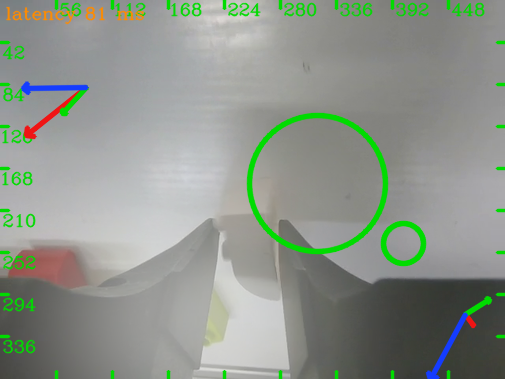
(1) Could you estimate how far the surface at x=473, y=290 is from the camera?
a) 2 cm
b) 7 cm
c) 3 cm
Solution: c
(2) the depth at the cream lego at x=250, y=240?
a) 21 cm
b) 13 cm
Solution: b
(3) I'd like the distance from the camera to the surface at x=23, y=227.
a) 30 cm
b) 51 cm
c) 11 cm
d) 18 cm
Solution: d
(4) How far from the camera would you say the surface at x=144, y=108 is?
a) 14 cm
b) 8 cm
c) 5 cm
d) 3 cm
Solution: a
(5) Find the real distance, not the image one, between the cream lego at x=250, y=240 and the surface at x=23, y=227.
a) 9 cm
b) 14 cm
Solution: b
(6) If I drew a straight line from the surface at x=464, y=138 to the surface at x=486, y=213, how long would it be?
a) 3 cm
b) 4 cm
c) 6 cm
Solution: b
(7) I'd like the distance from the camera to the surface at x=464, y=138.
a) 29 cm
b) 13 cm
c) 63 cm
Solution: b
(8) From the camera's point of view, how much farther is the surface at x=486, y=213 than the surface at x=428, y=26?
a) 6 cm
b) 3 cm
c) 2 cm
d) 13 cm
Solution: b
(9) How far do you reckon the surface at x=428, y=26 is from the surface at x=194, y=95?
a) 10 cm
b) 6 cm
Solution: a
